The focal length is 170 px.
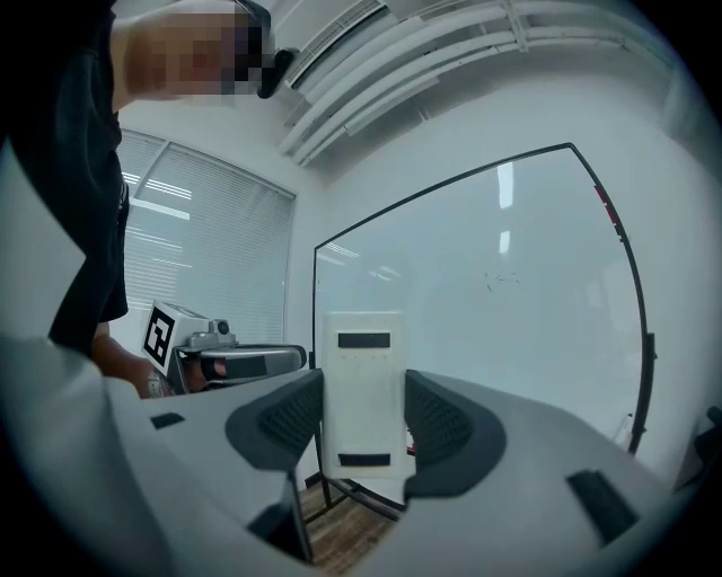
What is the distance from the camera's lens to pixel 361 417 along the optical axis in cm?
8.6

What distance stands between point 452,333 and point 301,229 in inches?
54.28

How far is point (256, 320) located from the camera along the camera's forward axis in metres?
1.021

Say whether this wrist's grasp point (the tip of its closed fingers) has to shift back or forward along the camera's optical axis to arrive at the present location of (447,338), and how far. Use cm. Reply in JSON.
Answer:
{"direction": "forward", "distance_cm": 34.2}

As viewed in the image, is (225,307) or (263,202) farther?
(263,202)

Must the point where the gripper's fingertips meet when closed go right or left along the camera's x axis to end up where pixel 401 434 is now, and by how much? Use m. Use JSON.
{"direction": "right", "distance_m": 0.030}

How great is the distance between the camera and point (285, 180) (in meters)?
1.333

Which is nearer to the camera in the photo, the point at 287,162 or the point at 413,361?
the point at 413,361

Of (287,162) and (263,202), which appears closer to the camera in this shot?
(263,202)

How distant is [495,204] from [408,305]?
42.2 cm

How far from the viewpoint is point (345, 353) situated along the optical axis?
9.8 cm

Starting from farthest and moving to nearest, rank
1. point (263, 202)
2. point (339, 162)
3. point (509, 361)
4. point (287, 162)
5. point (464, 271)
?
point (339, 162)
point (287, 162)
point (263, 202)
point (464, 271)
point (509, 361)

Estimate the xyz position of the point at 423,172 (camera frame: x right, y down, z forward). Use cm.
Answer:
(39.1, -72.7, 94.2)

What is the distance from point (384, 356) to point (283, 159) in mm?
1929

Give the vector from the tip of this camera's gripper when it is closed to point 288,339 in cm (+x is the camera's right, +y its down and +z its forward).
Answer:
(-53.0, 33.5, 103.8)

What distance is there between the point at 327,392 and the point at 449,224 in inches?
22.46

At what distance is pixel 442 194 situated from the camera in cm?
52.6

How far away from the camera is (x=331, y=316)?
104 millimetres

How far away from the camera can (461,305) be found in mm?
439

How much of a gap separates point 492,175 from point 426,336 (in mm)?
566

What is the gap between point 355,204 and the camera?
1310mm

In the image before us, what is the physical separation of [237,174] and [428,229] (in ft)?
4.787

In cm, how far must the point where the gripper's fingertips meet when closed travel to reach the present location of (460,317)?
43.4

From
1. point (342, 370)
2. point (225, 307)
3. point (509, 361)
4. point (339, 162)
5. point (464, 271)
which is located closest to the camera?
point (342, 370)

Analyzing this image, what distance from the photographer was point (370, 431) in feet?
0.270

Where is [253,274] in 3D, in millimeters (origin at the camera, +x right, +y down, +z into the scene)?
(-751, -81, 1055)

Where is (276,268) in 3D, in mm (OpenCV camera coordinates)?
(-636, -130, 1186)
